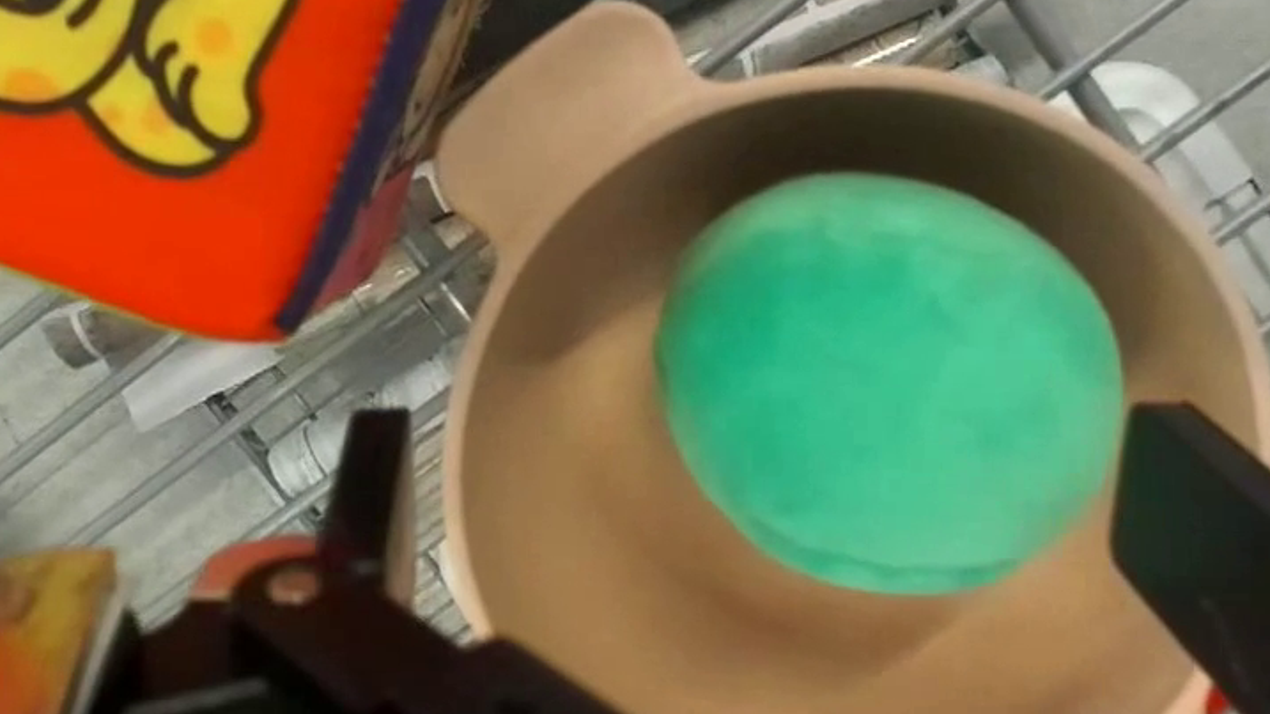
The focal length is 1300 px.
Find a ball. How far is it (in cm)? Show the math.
Position in the image: (884, 346)
Opposite edges: (832, 581), (944, 187)
Size in pixels = √((944 - 832)² + (581 - 187)²) = 410 px
Actual size ≈ 5.9 cm
Depth = focal length · actual size / size in pixels = 1300 · 5.9 / 410 = 18.7 cm
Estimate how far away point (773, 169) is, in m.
0.207
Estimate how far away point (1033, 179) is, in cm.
19.2
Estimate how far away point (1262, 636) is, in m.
0.132
